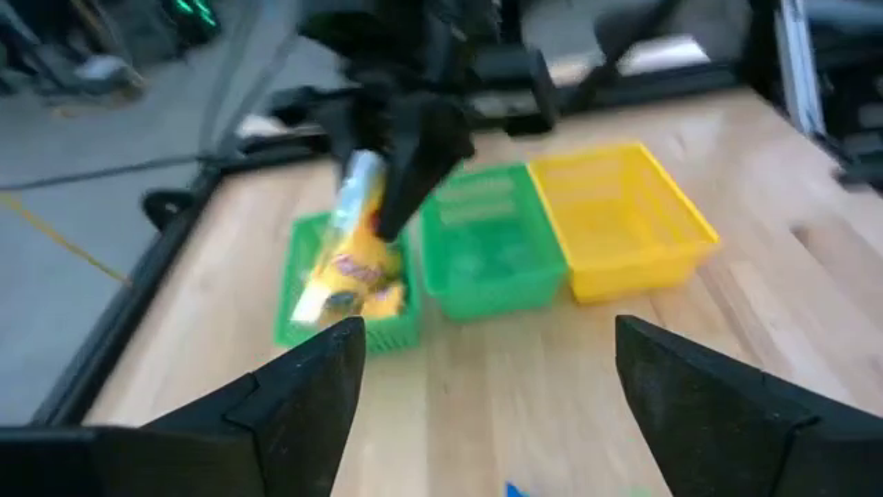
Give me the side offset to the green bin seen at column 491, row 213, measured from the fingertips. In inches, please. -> Right 1.5 inches.
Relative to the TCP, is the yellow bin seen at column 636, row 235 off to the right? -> Yes.
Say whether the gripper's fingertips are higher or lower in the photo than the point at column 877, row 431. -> Higher.
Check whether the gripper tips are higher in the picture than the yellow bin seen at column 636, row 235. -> No.
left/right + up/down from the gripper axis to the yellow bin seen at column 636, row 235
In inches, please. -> Right 6.8 inches, then down 2.9 inches.
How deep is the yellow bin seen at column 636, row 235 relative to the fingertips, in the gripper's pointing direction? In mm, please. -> Around 312 millimetres.
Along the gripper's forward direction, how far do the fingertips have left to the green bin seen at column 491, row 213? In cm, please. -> Around 36.2 centimetres.
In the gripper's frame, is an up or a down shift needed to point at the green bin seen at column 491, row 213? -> Down.
